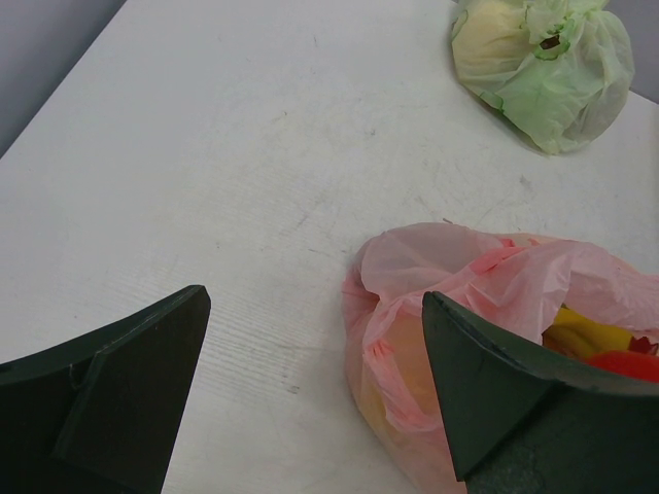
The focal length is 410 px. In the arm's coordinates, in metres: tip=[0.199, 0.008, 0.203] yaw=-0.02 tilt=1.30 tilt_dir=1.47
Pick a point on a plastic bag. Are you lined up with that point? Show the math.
Plastic bag: pixel (550, 62)
Spot straight below the gripper: (256, 363)
Gap right in the image ≈ 0.282 m
Gap up in the image ≈ 0.323 m
Image right, in the arm's axes = (cos(yaw), sin(yaw)) = (cos(-0.02), sin(-0.02)) = (1.000, -0.020)
Image up, in the arm's axes = (-sin(yaw), cos(yaw)) = (0.020, 1.000)
Move = gap right × image right + gap up × image up = 0.282 × (1.000, -0.020) + 0.323 × (0.020, 1.000) = (0.288, 0.317) m
New position = tip + move = (0.199, 0.008) + (0.288, 0.317) = (0.487, 0.325) m
Distance to move = √(0.288² + 0.317²) = 0.428 m
Lined up (within 0.02 m)? 0.428 ≥ 0.02, so no
